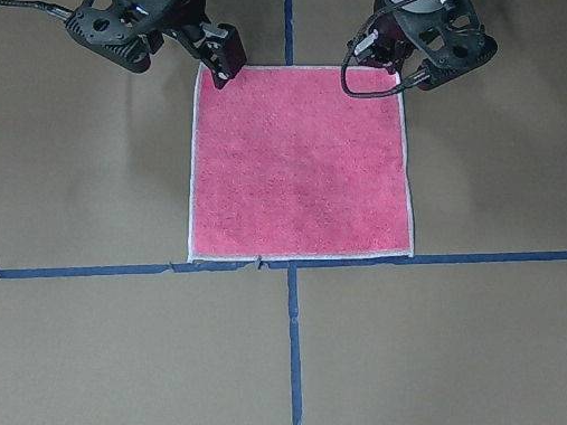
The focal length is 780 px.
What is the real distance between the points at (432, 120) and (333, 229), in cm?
18.3
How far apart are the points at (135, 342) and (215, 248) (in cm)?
12.5
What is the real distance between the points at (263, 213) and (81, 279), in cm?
20.3
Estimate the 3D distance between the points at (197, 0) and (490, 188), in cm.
38.2
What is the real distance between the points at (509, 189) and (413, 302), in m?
0.175
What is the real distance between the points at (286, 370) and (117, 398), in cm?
16.9
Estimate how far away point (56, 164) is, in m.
0.870
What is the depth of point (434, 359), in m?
0.798
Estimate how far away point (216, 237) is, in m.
0.836
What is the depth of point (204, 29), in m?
0.774
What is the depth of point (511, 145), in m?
0.904
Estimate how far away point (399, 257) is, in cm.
83.9
